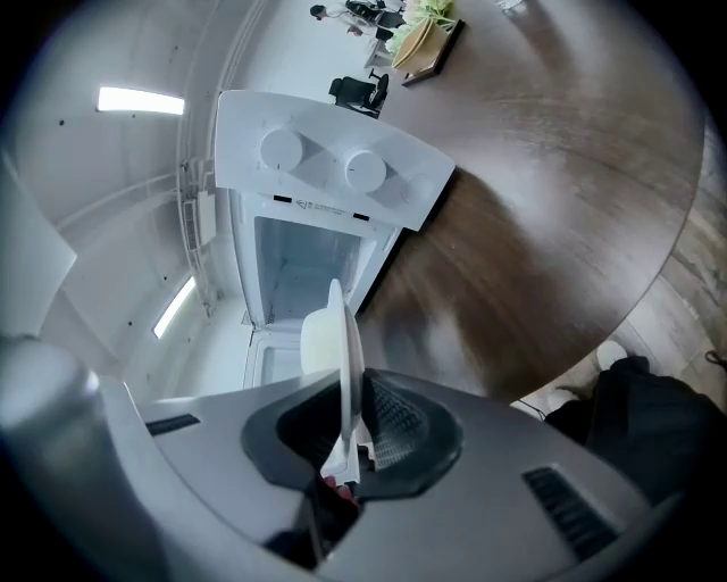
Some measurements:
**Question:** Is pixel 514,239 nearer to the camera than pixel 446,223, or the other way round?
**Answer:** pixel 514,239

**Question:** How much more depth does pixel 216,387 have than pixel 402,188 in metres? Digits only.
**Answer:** 2.299

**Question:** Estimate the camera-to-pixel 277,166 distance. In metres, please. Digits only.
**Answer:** 0.122

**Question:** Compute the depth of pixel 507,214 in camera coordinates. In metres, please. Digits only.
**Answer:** 0.118

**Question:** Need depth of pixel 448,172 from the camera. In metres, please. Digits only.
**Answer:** 0.158

